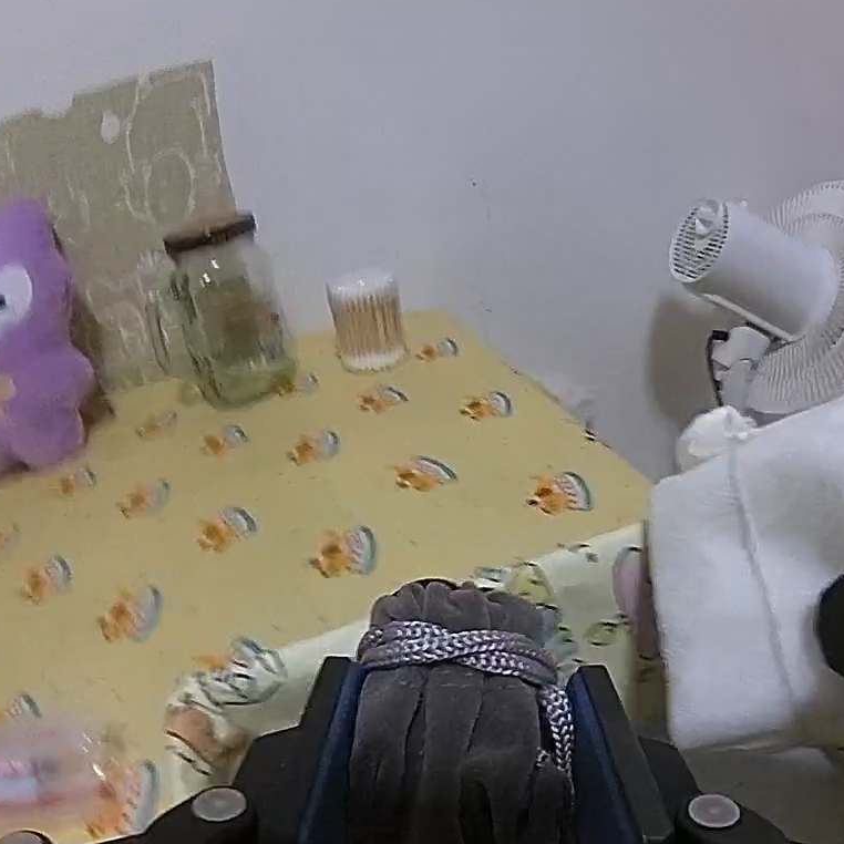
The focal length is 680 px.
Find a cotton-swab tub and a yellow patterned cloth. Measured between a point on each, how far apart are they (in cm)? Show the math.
Cotton-swab tub: at (368, 322), depth ~ 52.5 cm
Yellow patterned cloth: at (225, 523), depth ~ 38.3 cm
Gap in the image plane ~ 16.7 cm
Depth gap = 52.5 - 38.3 = 14.2 cm
Distance = sqrt(gap in the image plane**2 + depth gap**2) = sqrt(16.7**2 + 14.2**2) = 21.9 cm
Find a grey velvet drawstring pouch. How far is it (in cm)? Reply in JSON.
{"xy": [460, 758], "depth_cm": 10.0}
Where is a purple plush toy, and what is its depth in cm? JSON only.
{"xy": [11, 351], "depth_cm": 43.7}
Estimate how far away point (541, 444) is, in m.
0.415
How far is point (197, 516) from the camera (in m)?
0.392
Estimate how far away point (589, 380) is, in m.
0.790
